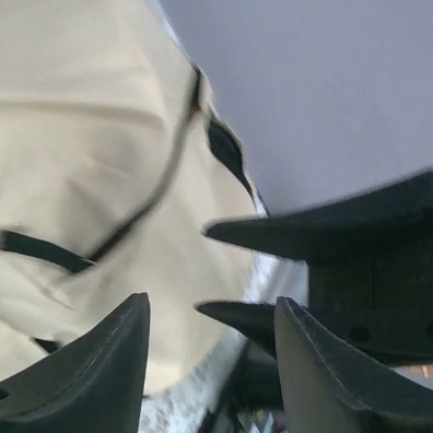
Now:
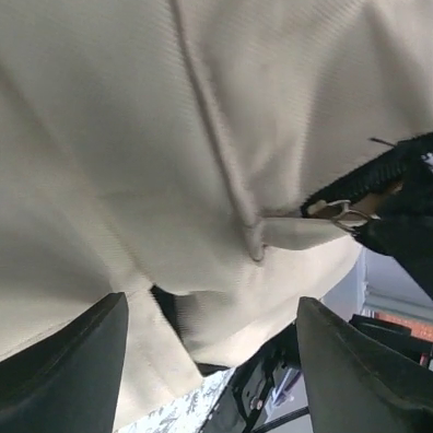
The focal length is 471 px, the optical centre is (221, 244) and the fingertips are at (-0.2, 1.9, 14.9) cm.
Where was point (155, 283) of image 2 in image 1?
[33, 336]
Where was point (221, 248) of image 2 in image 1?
[46, 306]
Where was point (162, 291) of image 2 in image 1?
[41, 340]
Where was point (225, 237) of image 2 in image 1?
[43, 300]
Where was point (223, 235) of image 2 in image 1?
[41, 300]
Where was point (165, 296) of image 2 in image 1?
[46, 343]
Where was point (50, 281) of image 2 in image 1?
out of view
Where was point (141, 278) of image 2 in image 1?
[21, 335]
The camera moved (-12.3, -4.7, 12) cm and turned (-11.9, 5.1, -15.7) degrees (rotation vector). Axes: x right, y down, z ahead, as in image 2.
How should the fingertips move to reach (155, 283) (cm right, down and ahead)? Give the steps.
Match in image 1: (33, 336)
Lens distortion: small
Corrected for the turn = (33, 336) rotated by (11.9, -5.1, 15.7) degrees = (-21, 178)
Shift in x = -21 − 155 = -176 px
Pixels from centre = -21 − 221 = -242 px
Depth = (focal length × move right − pixels from centre × move ahead) / shift = (471 × (-12.3) − (-242) × 12) / (-176) = (-5793.3 − (-2904)) / (-176) = -2889.3 / (-176) = 16.4 cm
Right of the camera = (x − centre x) × depth / focal length = (155 − 221) × 16.4 / 471 = -2.3 cm
Down from the camera = (y − centre y) × depth / focal length = (283 − 244) × 16.4 / 471 = 1.4 cm
Offset = (right, down, depth) − fingertips = (-2.3, 1.4, 16.4) − (-0.2, 1.9, 14.9) = (-2.1, -0.5, 1.5) cm
If I closed now, would that point be between the fingertips? maybe
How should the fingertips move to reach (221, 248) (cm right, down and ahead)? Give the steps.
Match in image 1: (46, 306)
Lens distortion: small
Corrected for the turn = (46, 306) rotated by (11.9, -5.1, 15.7) degrees = (-1, 152)
Shift in x = -1 − 221 = -222 px
Pixels from centre = -1 − 221 = -222 px
Depth = (focal length × move right − pixels from centre × move ahead) / shift = (471 × (-12.3) − (-222) × 12) / (-222) = (-5793.3 − (-2664)) / (-222) = -3129.3 / (-222) = 14.1 cm
Right of the camera = (x − centre x) × depth / focal length = (221 − 221) × 14.1 / 471 = 0.0 cm
Down from the camera = (y − centre y) × depth / focal length = (248 − 244) × 14.1 / 471 = 0.1 cm
Offset = (right, down, depth) − fingertips = (0.0, 0.1, 14.1) − (-0.2, 1.9, 14.9) = (0.2, -1.8, -0.8) cm
If I closed now, would that point be between the fingertips? maybe
